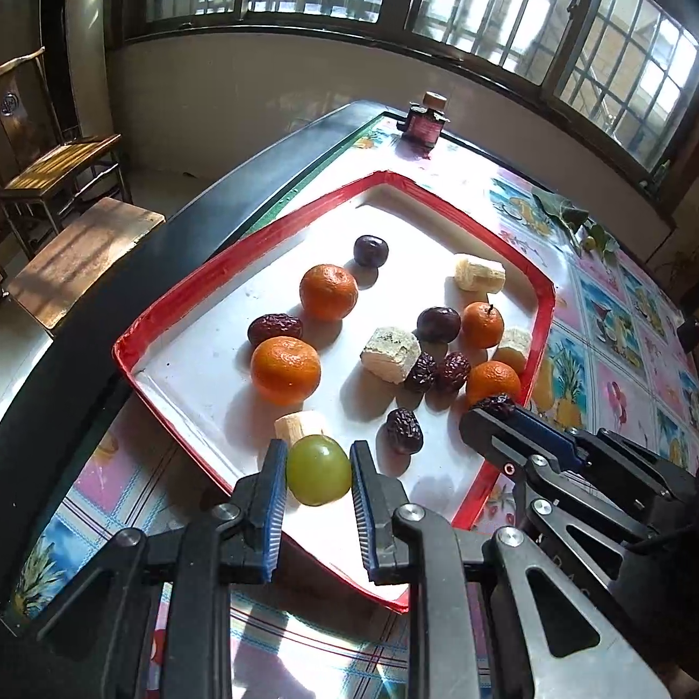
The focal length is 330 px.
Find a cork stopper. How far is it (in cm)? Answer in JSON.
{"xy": [434, 100], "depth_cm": 33.9}
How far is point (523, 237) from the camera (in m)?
0.324
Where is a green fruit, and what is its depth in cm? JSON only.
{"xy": [317, 464], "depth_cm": 10.2}
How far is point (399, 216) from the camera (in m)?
0.281
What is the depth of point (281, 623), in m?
0.122
